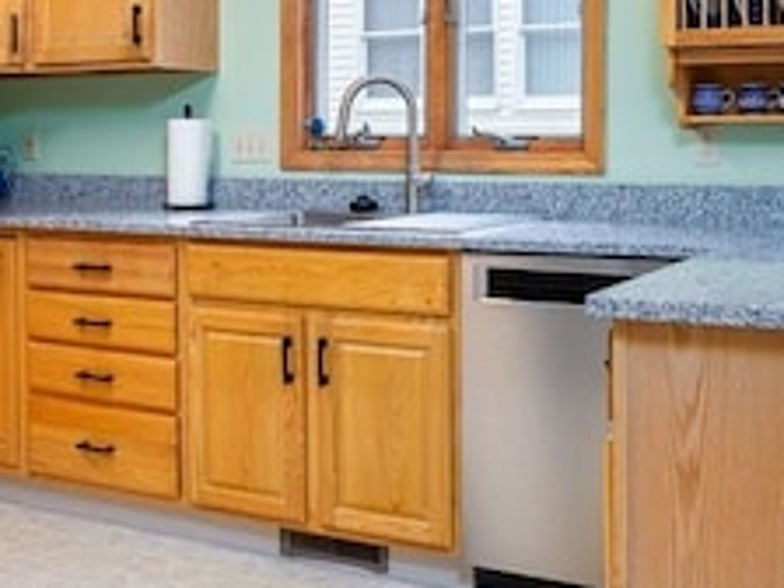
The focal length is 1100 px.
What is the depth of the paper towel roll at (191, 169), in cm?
372.5
